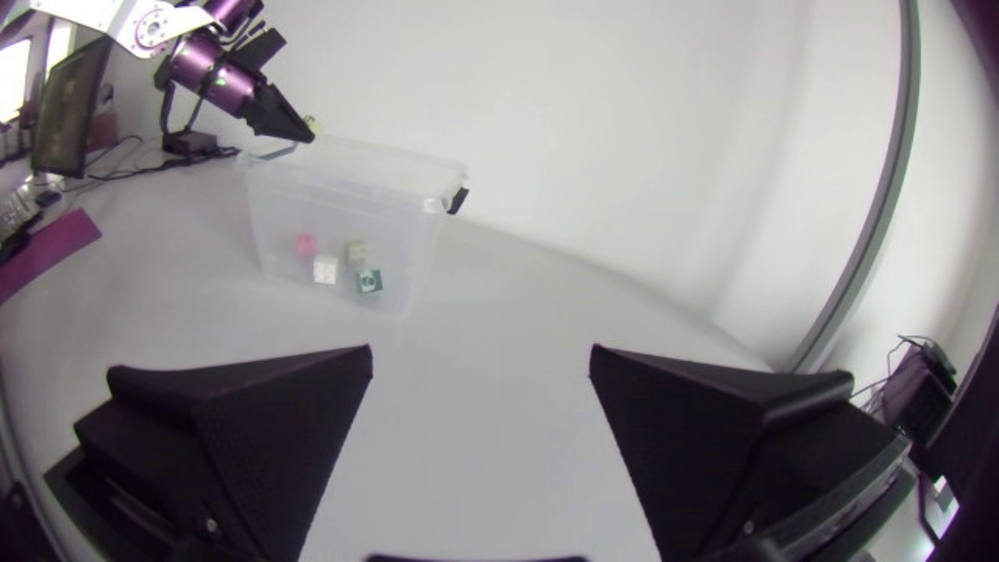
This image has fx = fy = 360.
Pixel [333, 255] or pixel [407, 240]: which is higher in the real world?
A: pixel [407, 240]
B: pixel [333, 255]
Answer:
A
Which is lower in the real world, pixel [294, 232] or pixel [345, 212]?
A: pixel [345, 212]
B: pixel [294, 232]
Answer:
B
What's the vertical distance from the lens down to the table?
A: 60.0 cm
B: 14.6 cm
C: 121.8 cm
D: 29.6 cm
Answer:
D
